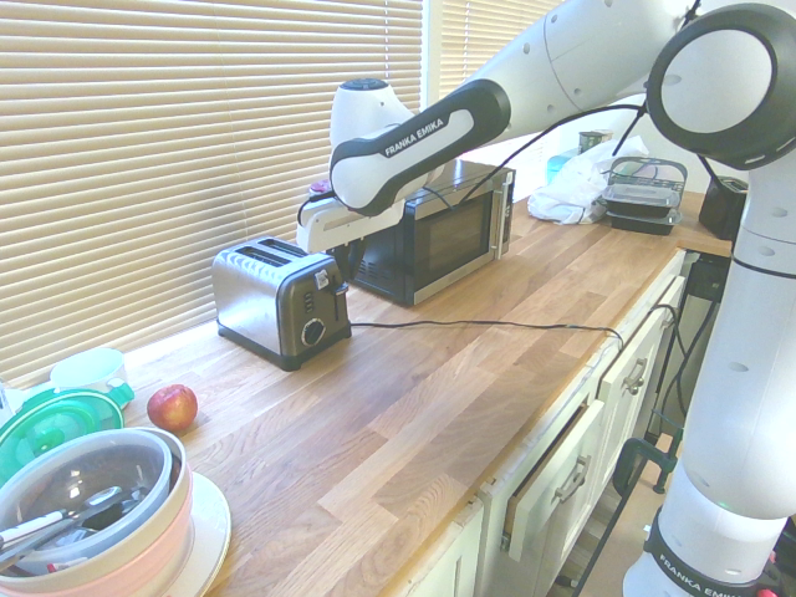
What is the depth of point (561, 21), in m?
0.47
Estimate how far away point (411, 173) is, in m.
0.58
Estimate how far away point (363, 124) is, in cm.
69.0
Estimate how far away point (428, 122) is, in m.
0.54
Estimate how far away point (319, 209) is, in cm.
76.2
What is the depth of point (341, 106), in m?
0.69
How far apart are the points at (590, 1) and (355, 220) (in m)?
0.46
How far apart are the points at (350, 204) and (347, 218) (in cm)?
16.7
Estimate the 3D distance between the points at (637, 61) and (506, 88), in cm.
11.9
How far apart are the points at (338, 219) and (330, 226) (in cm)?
1.8
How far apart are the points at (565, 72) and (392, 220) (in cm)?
44.2
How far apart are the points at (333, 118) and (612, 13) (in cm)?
38.5
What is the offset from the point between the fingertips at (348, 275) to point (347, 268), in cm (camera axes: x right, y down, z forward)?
0.1, -1.2, -3.2
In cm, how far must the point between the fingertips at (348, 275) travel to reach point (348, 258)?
5.4
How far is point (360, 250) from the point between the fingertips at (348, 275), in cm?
6.1
